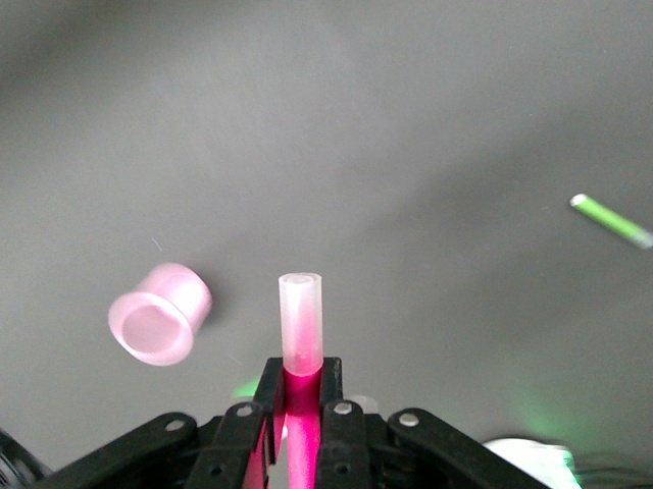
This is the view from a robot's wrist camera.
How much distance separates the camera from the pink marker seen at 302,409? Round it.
The depth is 15 cm.
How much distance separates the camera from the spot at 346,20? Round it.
The depth is 44 cm.
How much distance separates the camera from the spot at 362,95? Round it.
The depth is 47 cm.
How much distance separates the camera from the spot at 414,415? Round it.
The depth is 11 cm.
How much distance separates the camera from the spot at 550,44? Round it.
The depth is 45 cm.
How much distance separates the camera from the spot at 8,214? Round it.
The depth is 52 cm.
